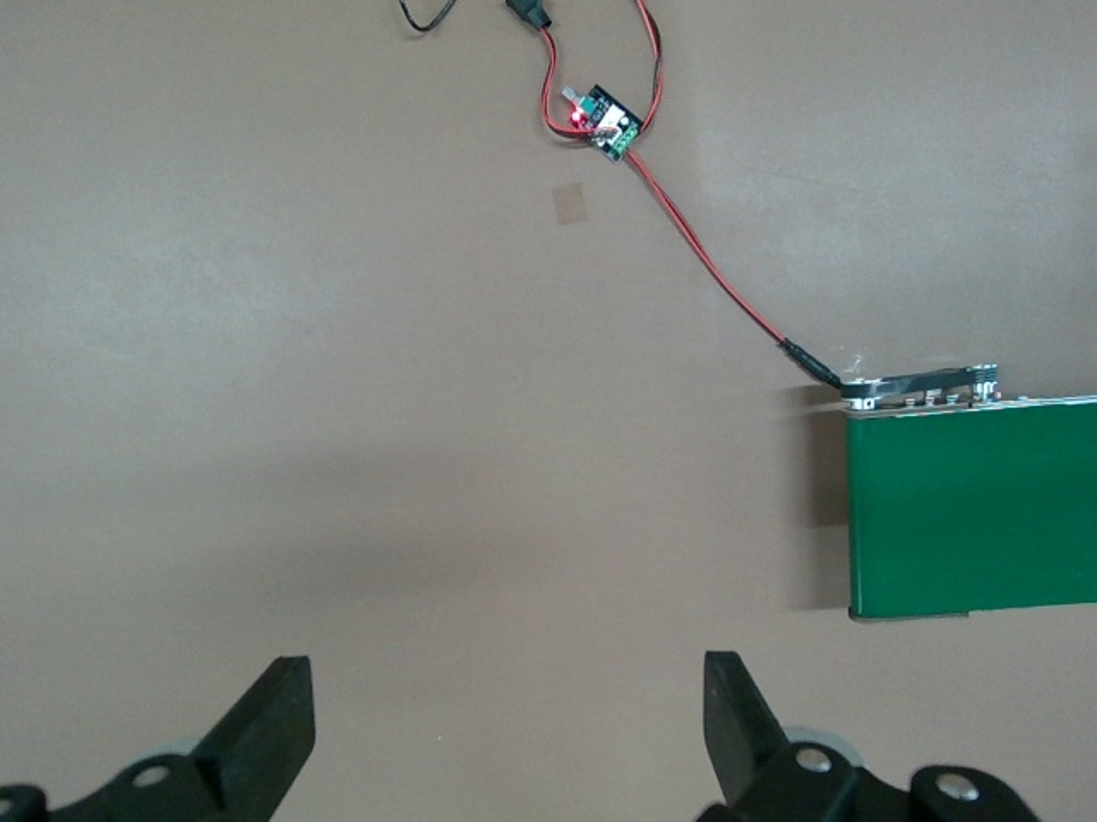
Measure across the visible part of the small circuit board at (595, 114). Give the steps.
Real size ≈ 6.6 cm
Edge pixels: (565, 89), (630, 144)
Size in the image = √((630 − 565)² + (144 − 89)²) = 85 px
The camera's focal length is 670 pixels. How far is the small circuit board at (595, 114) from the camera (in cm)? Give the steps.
Distance = focal length × real size ÷ size in the image = 670 × 6.6 ÷ 85 = 52.0 cm
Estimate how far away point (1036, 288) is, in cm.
51.2
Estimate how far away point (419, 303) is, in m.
0.535
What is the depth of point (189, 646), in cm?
58.4
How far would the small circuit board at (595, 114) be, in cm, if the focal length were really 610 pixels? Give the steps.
Distance = focal length × real size ÷ size in the image = 610 × 6.6 ÷ 85 = 47.4 cm
